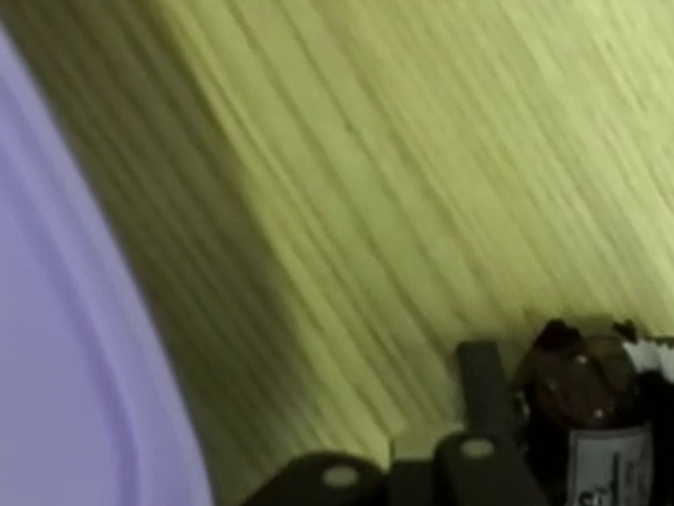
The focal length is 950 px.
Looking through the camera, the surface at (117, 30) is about 16.1 cm away.
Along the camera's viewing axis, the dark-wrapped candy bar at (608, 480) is 14.4 cm out.
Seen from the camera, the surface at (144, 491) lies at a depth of 17.0 cm.
